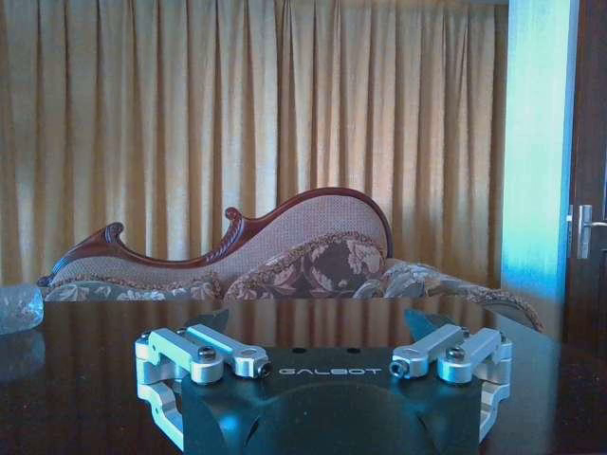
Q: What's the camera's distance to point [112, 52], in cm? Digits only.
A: 222.2
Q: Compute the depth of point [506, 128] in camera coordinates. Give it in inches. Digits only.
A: 83.1
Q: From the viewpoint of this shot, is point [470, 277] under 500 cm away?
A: Yep.
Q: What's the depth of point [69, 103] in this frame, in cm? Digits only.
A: 221.0
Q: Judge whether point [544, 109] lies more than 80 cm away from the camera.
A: Yep.
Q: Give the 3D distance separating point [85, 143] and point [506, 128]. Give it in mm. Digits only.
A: 2486
